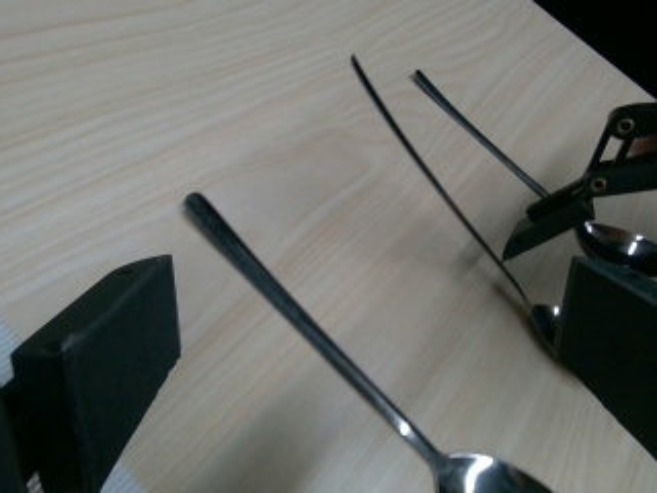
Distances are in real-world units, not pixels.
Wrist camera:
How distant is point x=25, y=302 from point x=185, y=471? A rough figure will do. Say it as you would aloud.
seven centimetres
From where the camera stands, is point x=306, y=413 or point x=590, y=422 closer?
point x=306, y=413
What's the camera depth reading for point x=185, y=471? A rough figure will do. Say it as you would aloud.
thirteen centimetres
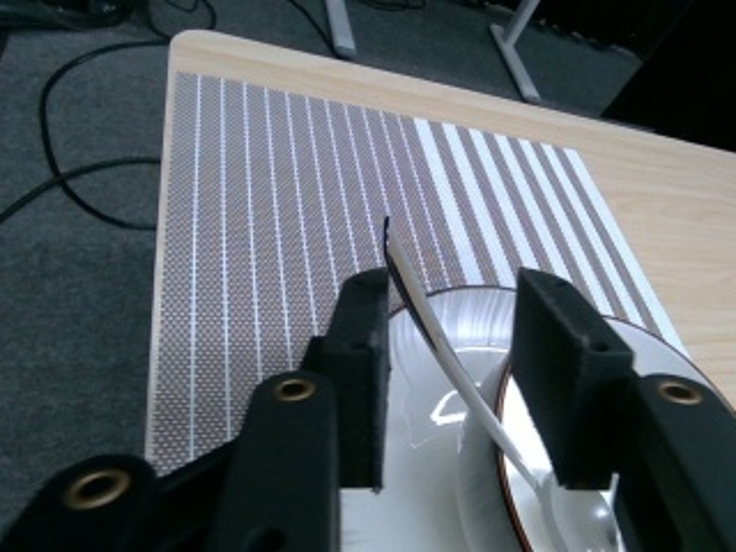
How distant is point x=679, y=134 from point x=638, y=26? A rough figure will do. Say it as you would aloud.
one hundred fourteen centimetres
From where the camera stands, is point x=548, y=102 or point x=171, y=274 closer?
point x=171, y=274
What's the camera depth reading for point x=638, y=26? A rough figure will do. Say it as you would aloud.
two hundred thirty-nine centimetres
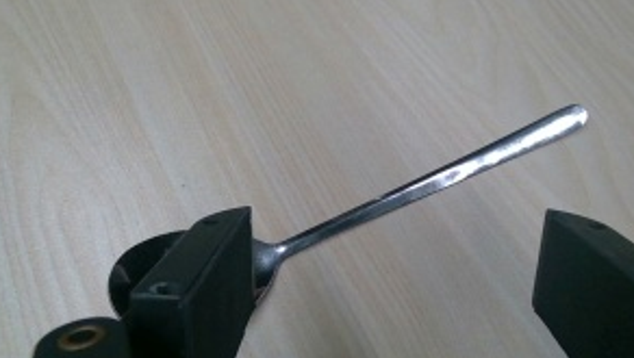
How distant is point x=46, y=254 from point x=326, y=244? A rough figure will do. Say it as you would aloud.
nine centimetres
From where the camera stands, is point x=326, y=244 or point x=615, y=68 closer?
point x=326, y=244
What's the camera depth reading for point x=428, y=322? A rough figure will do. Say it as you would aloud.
fifteen centimetres
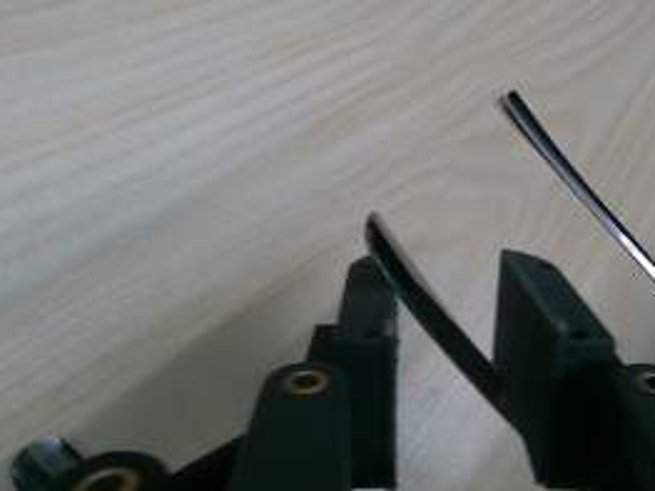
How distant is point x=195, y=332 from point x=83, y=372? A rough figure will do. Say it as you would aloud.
two centimetres
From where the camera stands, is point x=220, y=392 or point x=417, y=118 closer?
point x=220, y=392
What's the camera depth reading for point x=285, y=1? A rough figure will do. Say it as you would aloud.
eighteen centimetres
